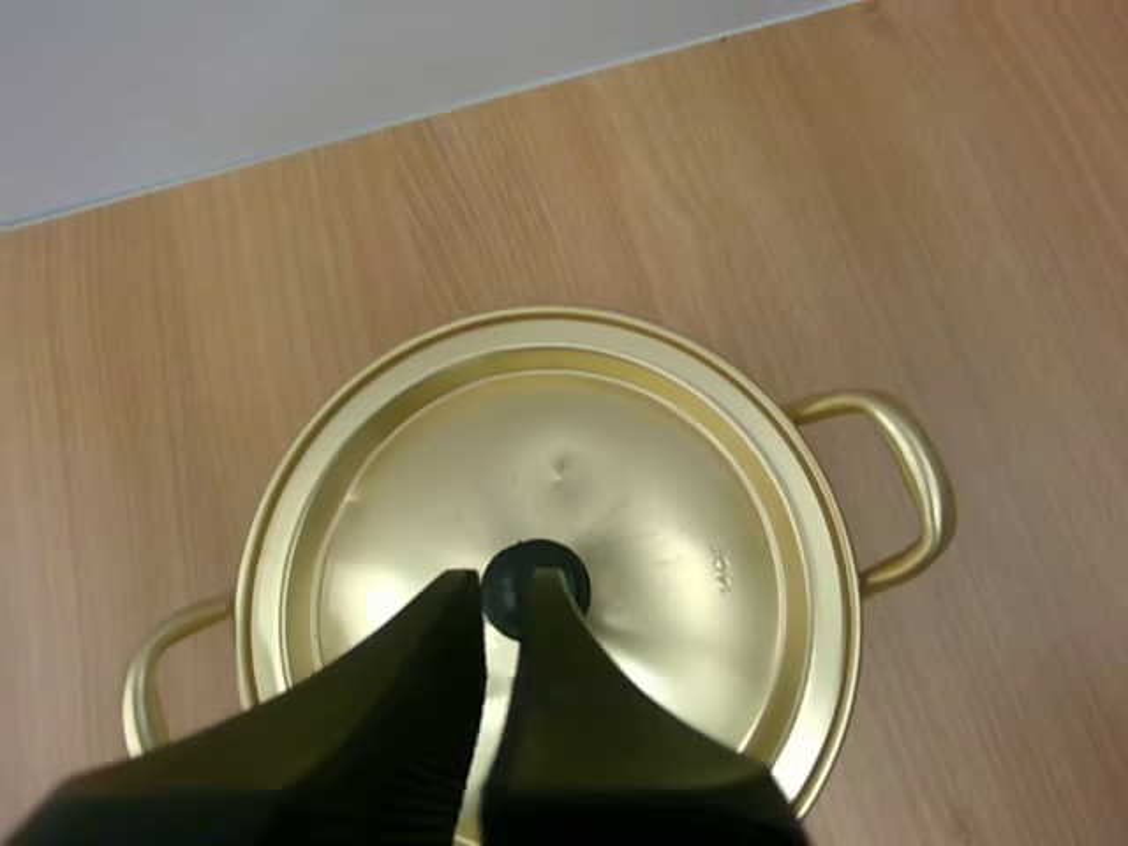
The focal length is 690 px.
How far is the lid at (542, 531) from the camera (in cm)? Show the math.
True span: about 16.6 cm
Edges: (275, 479), (855, 592)
Span in the image = sqrt((855 - 275)^2 + (592 - 479)^2) = 591 px
Depth = focal length * true span / span in the image = 690 * 16.6 / 591 = 19.4 cm
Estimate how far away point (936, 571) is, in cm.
25.1
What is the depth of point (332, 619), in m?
0.198
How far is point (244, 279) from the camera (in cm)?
29.0
